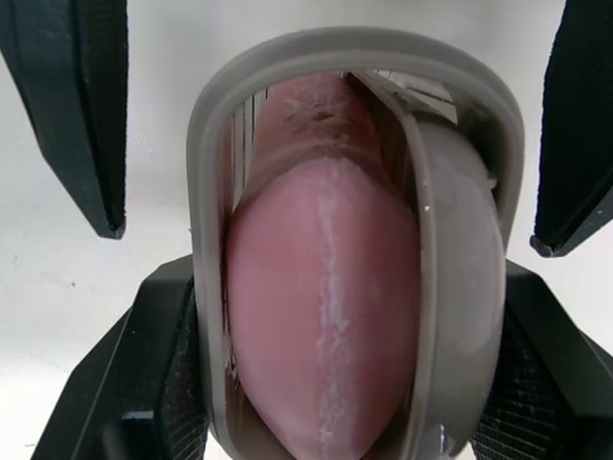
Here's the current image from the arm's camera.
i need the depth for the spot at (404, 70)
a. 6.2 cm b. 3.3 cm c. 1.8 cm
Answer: a.
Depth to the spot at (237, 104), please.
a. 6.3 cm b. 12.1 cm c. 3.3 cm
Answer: a.
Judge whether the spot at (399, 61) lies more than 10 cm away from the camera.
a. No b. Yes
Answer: a.
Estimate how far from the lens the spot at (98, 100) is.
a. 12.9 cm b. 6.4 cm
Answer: b.
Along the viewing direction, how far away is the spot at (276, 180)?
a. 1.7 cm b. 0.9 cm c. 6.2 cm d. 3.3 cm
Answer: c.
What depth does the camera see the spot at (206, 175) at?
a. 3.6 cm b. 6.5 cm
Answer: b.
